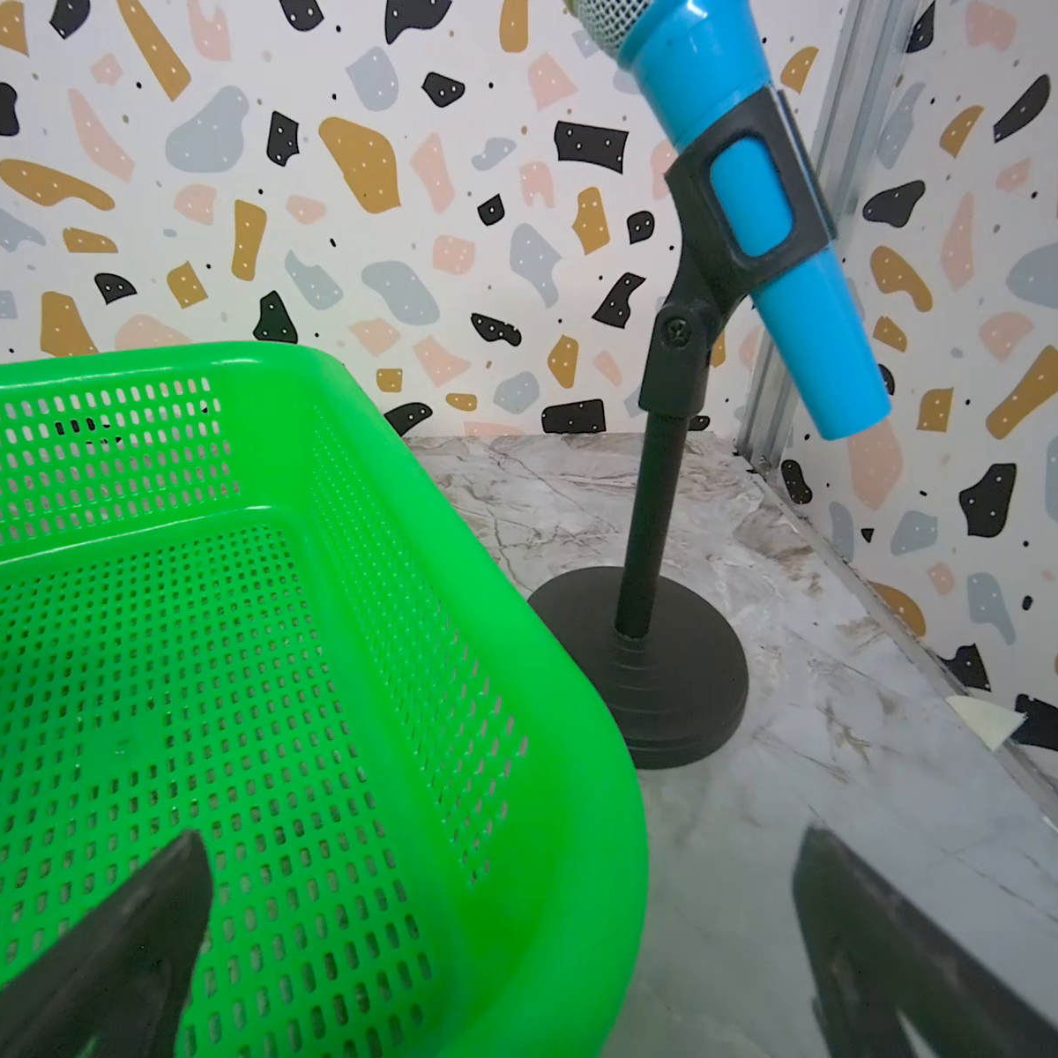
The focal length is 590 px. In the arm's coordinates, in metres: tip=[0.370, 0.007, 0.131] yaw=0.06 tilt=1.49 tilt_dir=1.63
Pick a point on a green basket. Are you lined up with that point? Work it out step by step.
Green basket: at (73, 607)
Spot straight below the gripper: (492, 970)
Offset right in the picture ≈ -0.214 m
Offset up in the picture ≈ 0.188 m
Picture right, in the arm's axes = (cos(yaw), sin(yaw)) = (cos(0.06), sin(0.06)) = (0.998, 0.060)
Picture up, in the arm's axes = (-sin(yaw), cos(yaw)) = (-0.060, 0.998)
Move = offset right · picture right + offset up · picture up = -0.214 · (0.998, 0.060) + 0.188 · (-0.060, 0.998) = (-0.225, 0.175) m
New position = tip + move = (0.370, 0.007) + (-0.225, 0.175) = (0.145, 0.182) m
Distance to move = √((-0.225)² + 0.175²) = 0.285 m
Lined up (within 0.02 m)? 0.285 ≥ 0.02, so no
